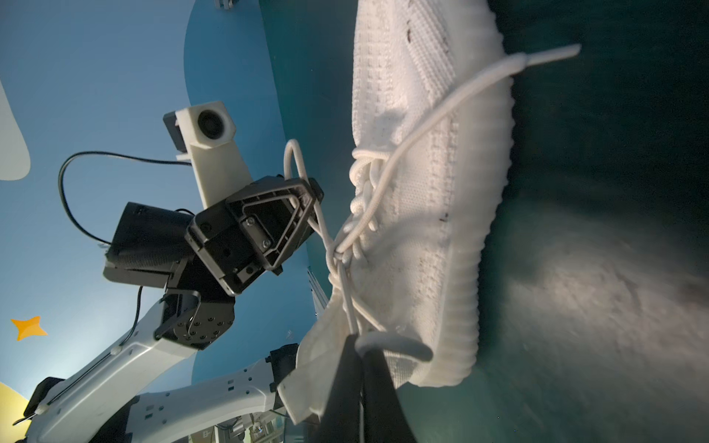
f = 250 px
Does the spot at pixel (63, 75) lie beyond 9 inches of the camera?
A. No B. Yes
B
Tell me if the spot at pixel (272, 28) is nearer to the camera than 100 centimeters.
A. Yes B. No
A
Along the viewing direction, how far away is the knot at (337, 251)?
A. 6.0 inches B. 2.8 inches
A
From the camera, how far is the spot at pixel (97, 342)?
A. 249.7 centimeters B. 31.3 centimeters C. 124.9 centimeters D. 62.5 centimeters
D
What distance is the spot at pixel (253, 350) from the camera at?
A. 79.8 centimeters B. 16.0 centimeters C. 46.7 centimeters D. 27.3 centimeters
A
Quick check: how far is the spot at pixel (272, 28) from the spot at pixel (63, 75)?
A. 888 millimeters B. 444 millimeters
B
